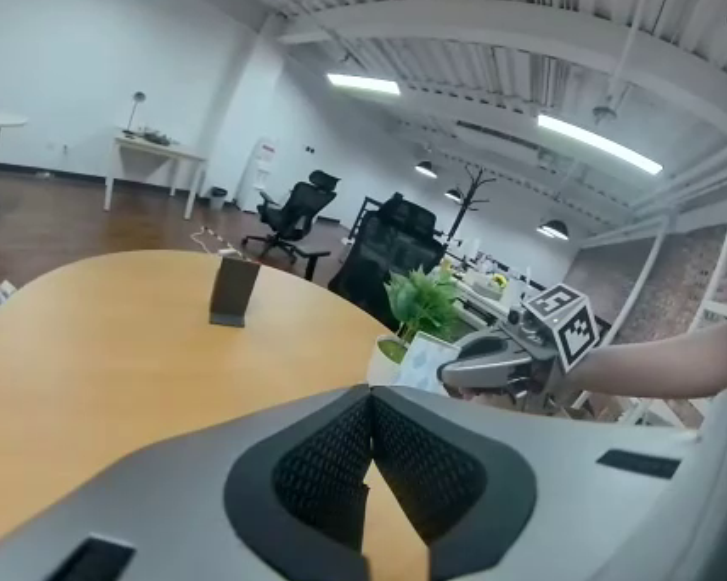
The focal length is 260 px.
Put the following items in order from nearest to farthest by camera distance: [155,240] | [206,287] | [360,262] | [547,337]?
[547,337], [206,287], [360,262], [155,240]

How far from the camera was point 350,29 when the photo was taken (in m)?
1.903

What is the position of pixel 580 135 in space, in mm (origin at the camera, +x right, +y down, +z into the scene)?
(1959, -1328, 1600)

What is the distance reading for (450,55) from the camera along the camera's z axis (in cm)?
216.8

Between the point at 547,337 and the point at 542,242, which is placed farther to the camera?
the point at 542,242

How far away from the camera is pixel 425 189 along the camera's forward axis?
15.990 ft

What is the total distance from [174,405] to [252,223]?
3.661m

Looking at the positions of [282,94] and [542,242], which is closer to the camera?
[282,94]

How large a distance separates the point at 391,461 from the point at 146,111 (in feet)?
13.338

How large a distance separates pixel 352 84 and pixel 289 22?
53.91 inches

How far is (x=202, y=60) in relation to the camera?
7.203ft

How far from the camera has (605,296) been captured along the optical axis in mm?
3333

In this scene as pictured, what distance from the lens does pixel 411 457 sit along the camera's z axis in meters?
0.082

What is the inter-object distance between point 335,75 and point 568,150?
3.392 metres

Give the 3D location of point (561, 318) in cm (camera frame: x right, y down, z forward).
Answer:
(21.5, 3.7, 24.0)

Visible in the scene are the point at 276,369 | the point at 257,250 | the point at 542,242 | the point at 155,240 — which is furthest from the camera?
the point at 542,242

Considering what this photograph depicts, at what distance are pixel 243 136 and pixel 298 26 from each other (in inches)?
69.88

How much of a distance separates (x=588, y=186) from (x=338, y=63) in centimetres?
477.1

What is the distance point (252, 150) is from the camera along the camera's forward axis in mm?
3506

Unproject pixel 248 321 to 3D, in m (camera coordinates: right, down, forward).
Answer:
(-0.278, 0.081, 0.601)

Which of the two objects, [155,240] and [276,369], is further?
[155,240]

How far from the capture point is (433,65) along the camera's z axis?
254.2 centimetres

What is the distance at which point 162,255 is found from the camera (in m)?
0.647
